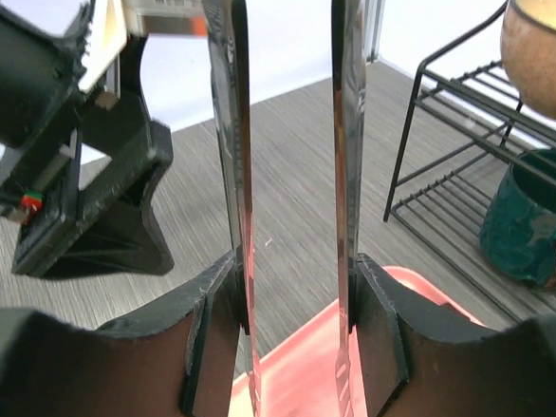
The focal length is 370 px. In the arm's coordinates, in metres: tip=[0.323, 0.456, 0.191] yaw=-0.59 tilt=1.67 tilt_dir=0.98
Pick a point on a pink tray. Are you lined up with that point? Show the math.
Pink tray: at (298, 369)
Where the gripper would land if lowered straight down: (301, 409)
Offset right in the picture: about -0.002 m
Offset up in the picture: about 0.029 m
Picture right, in the arm's axes = (cos(yaw), sin(yaw)) = (cos(-0.59), sin(-0.59)) = (0.831, -0.556)
Picture up, in the arm's axes = (-sin(yaw), cos(yaw)) = (0.556, 0.831)
Move = offset right * picture right + offset up * picture up = -0.002 * (0.831, -0.556) + 0.029 * (0.556, 0.831) = (0.014, 0.025) m
Target = tip + move = (0.323, 0.456) + (0.014, 0.025) = (0.337, 0.481) m
Length of the move = sqrt(0.014^2 + 0.025^2) = 0.029 m
Lined up (within 0.02 m)? 0.029 >= 0.02, so no
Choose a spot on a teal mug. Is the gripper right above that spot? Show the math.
Teal mug: at (541, 233)
Where the gripper would land if lowered straight down: (301, 409)
Offset right in the picture: about 0.180 m
Offset up in the picture: about 0.095 m
Picture right, in the arm's axes = (cos(yaw), sin(yaw)) = (cos(-0.59), sin(-0.59)) = (0.831, -0.556)
Picture up, in the arm's axes = (-sin(yaw), cos(yaw)) = (0.556, 0.831)
Move = offset right * picture right + offset up * picture up = 0.180 * (0.831, -0.556) + 0.095 * (0.556, 0.831) = (0.202, -0.021) m
Target = tip + move = (0.323, 0.456) + (0.202, -0.021) = (0.525, 0.435) m
Length of the move = sqrt(0.202^2 + (-0.021)^2) = 0.203 m
Lined up (within 0.02 m)? 0.203 >= 0.02, so no
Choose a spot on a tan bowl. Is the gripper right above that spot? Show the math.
Tan bowl: at (553, 47)
Where the gripper would land if lowered straight down: (301, 409)
Offset right in the picture: about 0.150 m
Offset up in the picture: about 0.133 m
Picture right, in the arm's axes = (cos(yaw), sin(yaw)) = (cos(-0.59), sin(-0.59)) = (0.831, -0.556)
Picture up, in the arm's axes = (-sin(yaw), cos(yaw)) = (0.556, 0.831)
Move = offset right * picture right + offset up * picture up = 0.150 * (0.831, -0.556) + 0.133 * (0.556, 0.831) = (0.199, 0.027) m
Target = tip + move = (0.323, 0.456) + (0.199, 0.027) = (0.522, 0.483) m
Length of the move = sqrt(0.199^2 + 0.027^2) = 0.201 m
Lined up (within 0.02 m)? 0.201 >= 0.02, so no
